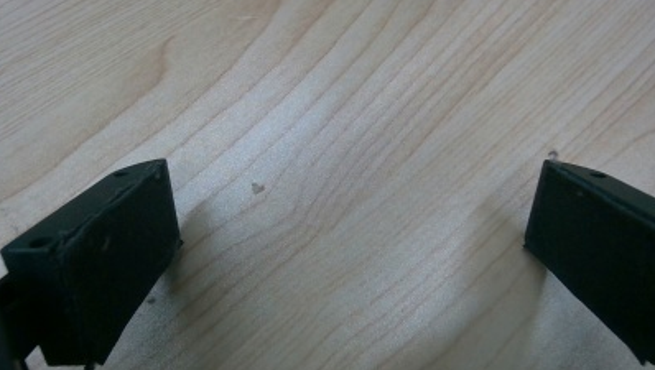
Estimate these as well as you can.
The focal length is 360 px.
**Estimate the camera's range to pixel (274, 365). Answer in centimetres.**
That's 8.7 cm.

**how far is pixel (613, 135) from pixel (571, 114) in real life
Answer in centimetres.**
approx 1.4 cm

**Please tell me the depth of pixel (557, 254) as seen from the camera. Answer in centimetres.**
The depth is 7.9 cm.

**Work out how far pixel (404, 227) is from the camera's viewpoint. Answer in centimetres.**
Approximately 10.1 cm.

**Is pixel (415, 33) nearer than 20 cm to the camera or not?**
yes

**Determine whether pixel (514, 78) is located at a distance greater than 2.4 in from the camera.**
yes

